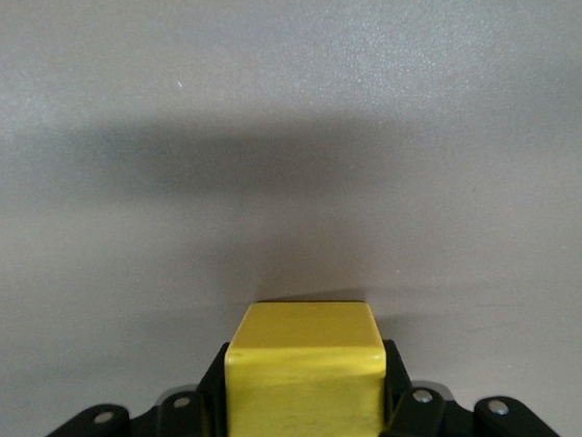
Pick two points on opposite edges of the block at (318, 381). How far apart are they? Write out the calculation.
True span ≈ 4.8 cm
Opposite edges: (226, 381), (382, 381)
Span in the image = 382 − 226 = 156 px
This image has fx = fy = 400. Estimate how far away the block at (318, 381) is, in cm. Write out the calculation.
Distance from the camera = focal length × true span / span in the image = 400 × 4.8 / 156 = 12.3 cm
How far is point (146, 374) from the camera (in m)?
0.174
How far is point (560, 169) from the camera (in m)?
0.157
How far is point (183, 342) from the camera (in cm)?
17.1
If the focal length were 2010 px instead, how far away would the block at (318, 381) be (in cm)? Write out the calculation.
Distance from the camera = focal length × true span / span in the image = 2010 × 4.8 / 156 = 61.8 cm
